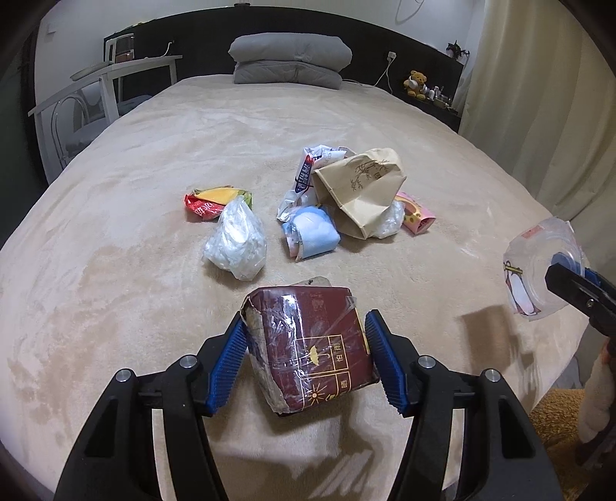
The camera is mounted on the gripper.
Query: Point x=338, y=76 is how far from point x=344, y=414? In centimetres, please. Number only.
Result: 152.2
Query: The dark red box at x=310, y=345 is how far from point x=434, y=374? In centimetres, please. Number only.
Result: 5.1
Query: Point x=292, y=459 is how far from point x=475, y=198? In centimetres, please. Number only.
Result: 48.0
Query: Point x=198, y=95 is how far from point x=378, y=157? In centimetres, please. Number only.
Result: 89.1
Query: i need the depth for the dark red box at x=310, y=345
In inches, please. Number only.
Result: 3.7
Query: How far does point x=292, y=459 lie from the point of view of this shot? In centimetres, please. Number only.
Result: 10.9
